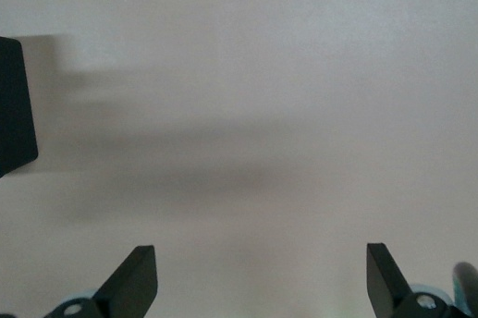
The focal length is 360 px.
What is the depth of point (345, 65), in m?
0.626
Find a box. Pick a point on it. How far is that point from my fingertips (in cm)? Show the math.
Where the fingertips would meet: at (261, 250), depth ~ 16.4 cm
Box: at (6, 108), depth ~ 59.1 cm
Ahead = object depth - fingertip depth = 59.1 - 16.4 = 42.7 cm
Right of the fingertips ~ -45.4 cm
Down from the fingertips ~ -7.8 cm
Straight-line distance = sqrt(ahead**2 + right**2 + down**2) = sqrt(42.7**2 + (-45.4)**2 + (-7.8)**2) = 62.8 cm
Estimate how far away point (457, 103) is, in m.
0.627
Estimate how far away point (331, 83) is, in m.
0.632
